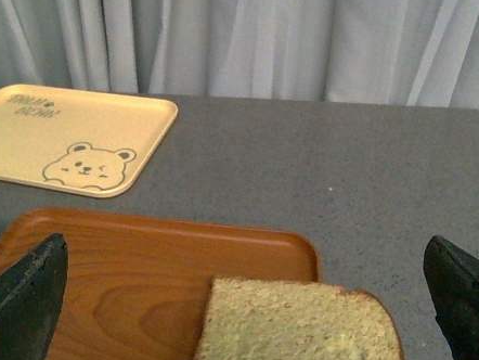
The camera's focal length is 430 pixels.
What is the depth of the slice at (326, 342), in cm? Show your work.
Actual span: about 14.6 cm
Endpoints: (198, 342), (400, 342)
Apparent span = 400 - 198 = 202 px
Depth = focal length * actual span / apparent span = 430 * 14.6 / 202 = 31.1 cm
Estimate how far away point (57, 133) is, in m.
0.612
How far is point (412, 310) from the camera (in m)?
0.367
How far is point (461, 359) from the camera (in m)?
0.086
